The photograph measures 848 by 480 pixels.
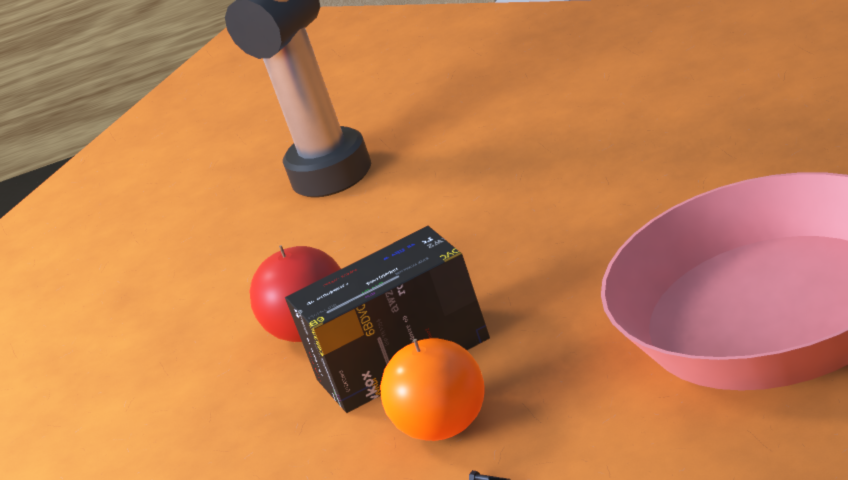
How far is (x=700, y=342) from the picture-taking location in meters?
1.396

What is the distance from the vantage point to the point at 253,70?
2082 mm

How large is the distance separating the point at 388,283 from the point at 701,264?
246mm

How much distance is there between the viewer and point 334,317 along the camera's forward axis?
1.424m

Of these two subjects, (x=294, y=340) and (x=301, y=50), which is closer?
(x=294, y=340)

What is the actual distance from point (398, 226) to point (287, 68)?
17.9 centimetres

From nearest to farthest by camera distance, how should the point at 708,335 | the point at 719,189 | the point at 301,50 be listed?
the point at 708,335 → the point at 719,189 → the point at 301,50

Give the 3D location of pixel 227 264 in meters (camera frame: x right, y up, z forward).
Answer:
(-0.177, -0.022, 1.720)

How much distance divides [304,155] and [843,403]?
0.651 metres

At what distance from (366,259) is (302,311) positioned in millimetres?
73

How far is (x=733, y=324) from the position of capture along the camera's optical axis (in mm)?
1403

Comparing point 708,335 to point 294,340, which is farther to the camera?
point 294,340

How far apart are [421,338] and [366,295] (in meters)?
0.059

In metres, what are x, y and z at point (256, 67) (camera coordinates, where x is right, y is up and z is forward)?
(-0.183, 0.188, 2.087)

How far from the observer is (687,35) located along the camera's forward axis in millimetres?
1844

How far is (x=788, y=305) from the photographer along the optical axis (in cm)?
140.4

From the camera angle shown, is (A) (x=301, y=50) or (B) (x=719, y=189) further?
(A) (x=301, y=50)

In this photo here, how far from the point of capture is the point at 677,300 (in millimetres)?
1452

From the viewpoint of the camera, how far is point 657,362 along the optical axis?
4.518 ft

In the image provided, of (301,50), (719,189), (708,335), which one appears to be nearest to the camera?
(708,335)

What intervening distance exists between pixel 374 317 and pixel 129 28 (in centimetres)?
256.3

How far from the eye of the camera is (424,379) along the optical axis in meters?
1.354

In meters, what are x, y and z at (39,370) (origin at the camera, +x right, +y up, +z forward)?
(-0.333, -0.113, 1.655)
